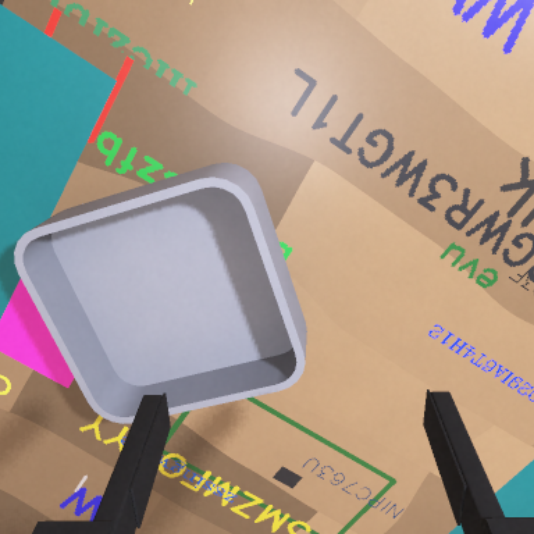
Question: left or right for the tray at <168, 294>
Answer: left

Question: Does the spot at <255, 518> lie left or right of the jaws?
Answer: left

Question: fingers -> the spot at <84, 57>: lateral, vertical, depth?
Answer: left: 88mm, up: 90mm, forward: 110mm

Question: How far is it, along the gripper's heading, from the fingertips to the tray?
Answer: approximately 103mm

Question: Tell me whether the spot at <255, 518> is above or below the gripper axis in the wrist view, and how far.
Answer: down: 165mm

